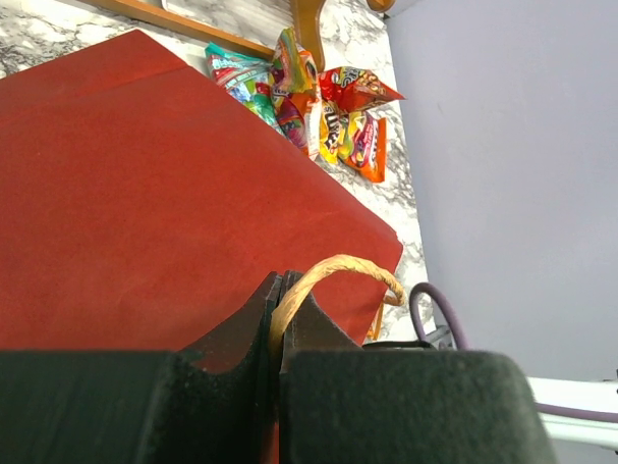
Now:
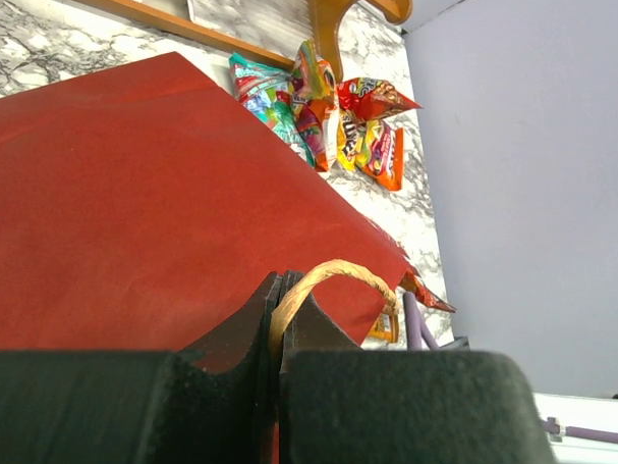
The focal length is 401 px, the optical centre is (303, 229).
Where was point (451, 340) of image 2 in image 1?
[433, 328]
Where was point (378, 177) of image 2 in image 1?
[361, 169]
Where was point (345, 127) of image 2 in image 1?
[327, 119]
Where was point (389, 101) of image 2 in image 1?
[372, 92]
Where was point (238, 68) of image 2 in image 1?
[215, 59]
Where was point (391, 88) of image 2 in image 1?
[374, 78]
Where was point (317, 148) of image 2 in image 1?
[299, 142]
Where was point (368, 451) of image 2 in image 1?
on the gripper
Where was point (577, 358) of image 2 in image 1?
[554, 345]
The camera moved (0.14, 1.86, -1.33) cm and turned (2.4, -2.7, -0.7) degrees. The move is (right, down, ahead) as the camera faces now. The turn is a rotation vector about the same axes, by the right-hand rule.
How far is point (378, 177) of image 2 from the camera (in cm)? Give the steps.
Match in image 1: (361, 169)
Lens distortion: small
With the camera's turn undone = (361, 169) rotated by (-2.4, 2.7, 0.7) degrees = (381, 186)
Disparity in y = 186 - 177 = 9 px, too small to triangulate
Depth by eye: about 70.9 cm
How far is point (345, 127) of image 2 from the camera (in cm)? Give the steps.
Match in image 1: (327, 119)
Lens distortion: small
With the camera's turn undone = (327, 119) rotated by (-2.4, 2.7, 0.7) degrees = (347, 137)
Disparity in y = 137 - 127 = 10 px
Pixels from centre = 137 - 229 = -92 px
Depth = (focal length * move down - pixels from centre * move ahead) / disparity = (401 * 1.86 - (-92) * (-1.33)) / 10 = (745.86 - 122.36) / 10 = 623.5 / 10 = 62.4 cm
